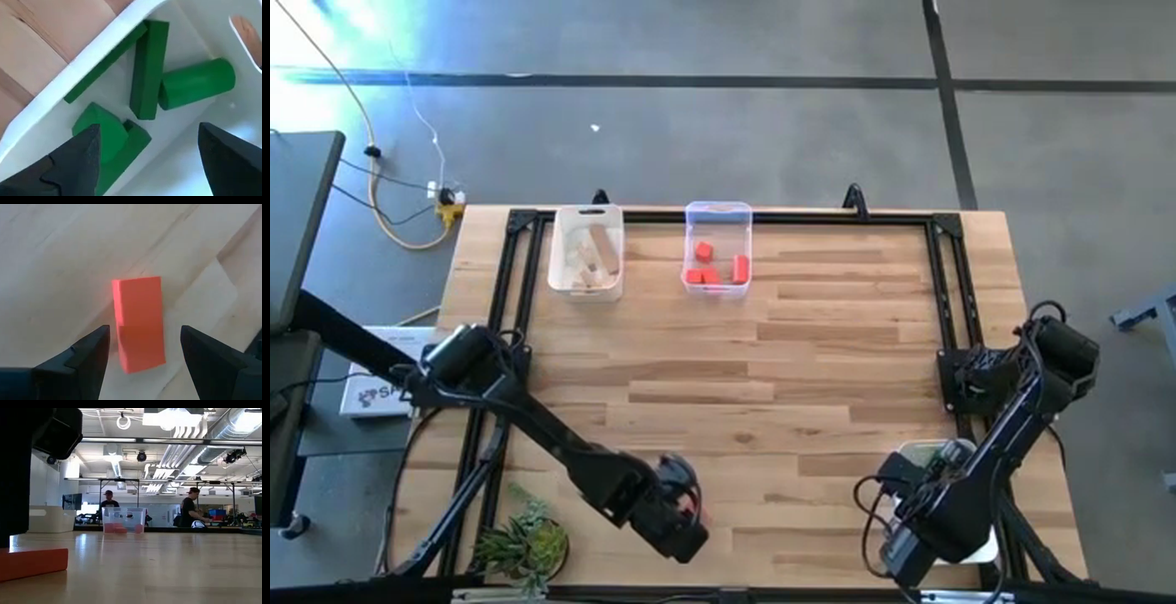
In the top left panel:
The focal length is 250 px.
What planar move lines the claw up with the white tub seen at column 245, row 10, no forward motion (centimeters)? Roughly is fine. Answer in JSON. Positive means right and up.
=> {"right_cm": 5, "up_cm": 5}
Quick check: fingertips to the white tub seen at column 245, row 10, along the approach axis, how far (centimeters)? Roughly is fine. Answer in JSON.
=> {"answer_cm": 5}
